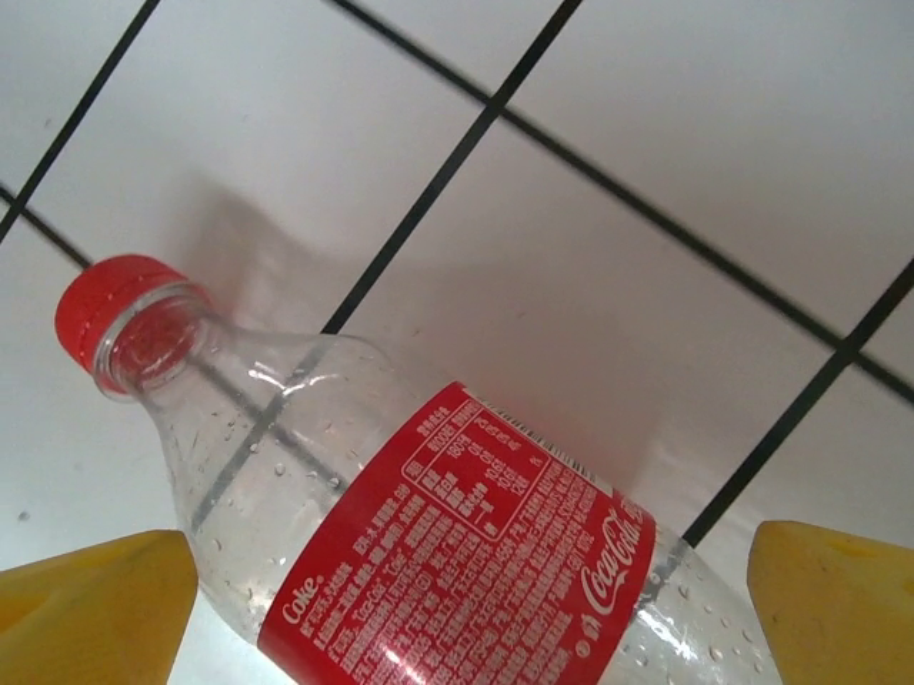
jaw alignment to the red cap (cm): 8 left; 3 up
the red cap approach depth from the jaw tips (cm): 5
